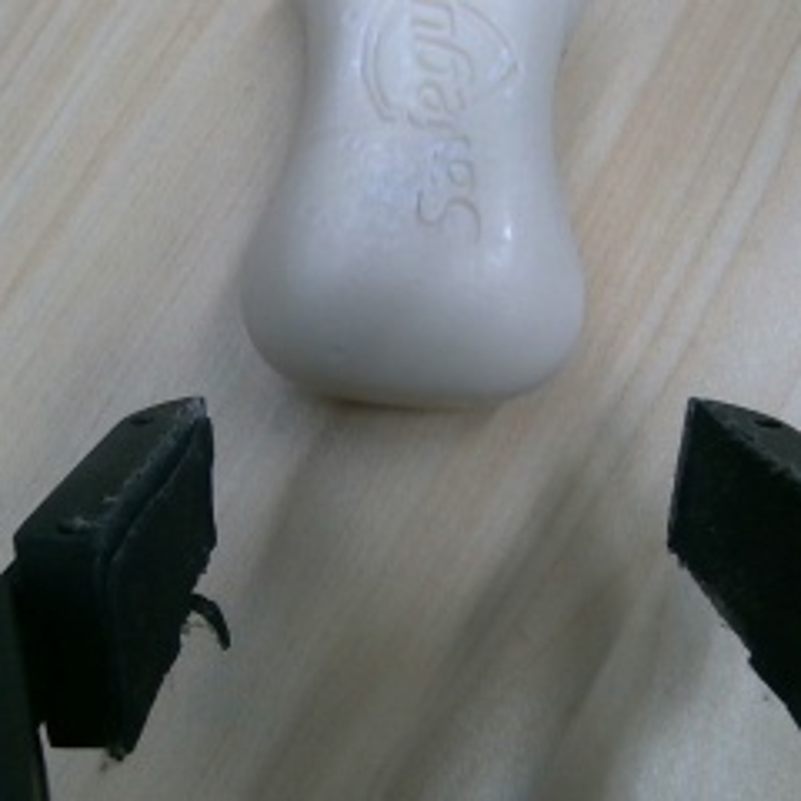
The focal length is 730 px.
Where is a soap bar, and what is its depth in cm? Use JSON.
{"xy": [412, 268], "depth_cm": 9.9}
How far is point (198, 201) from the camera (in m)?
0.14
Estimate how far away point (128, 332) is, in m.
0.13
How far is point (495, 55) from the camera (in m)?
0.11
